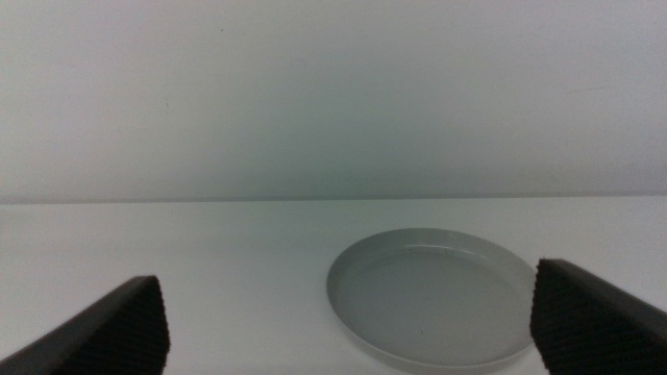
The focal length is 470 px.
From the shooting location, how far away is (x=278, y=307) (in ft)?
1.387

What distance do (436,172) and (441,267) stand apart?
0.694 feet

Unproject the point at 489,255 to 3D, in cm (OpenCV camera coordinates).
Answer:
(16.7, 6.8, 48.6)

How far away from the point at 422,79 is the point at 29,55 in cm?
49.6

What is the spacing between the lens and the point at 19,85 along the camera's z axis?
605mm

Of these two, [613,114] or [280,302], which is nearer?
[280,302]

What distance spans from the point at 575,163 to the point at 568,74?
0.418ft

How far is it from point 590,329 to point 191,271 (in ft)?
1.389

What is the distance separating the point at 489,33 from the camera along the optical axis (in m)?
0.584

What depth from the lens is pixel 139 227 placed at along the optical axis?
21.89 inches

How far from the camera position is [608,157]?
655mm

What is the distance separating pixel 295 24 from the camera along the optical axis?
0.578 metres

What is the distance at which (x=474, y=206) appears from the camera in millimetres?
608

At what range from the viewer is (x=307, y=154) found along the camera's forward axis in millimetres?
649

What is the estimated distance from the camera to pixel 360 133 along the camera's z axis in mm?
637

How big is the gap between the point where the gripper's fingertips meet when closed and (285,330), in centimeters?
29.3

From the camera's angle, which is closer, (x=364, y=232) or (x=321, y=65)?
(x=364, y=232)

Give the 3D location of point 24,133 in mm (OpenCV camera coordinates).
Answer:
(-403, -75, 632)

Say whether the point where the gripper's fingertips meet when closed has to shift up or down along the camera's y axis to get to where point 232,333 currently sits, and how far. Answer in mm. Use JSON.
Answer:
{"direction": "down", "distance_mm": 88}

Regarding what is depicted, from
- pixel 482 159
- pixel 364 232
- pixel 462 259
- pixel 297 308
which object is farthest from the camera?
pixel 482 159

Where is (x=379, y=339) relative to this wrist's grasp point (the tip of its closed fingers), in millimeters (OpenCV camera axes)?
(37, 91, 270)

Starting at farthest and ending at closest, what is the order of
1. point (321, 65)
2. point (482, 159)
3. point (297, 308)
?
point (482, 159) > point (321, 65) > point (297, 308)

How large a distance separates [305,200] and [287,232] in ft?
0.443

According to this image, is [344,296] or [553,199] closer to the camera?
[344,296]

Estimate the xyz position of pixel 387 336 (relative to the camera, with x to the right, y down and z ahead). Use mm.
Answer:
(50, 122, 390)

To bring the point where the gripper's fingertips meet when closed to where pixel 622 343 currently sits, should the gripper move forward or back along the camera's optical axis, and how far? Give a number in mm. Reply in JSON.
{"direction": "back", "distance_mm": 28}

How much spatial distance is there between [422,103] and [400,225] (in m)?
0.171
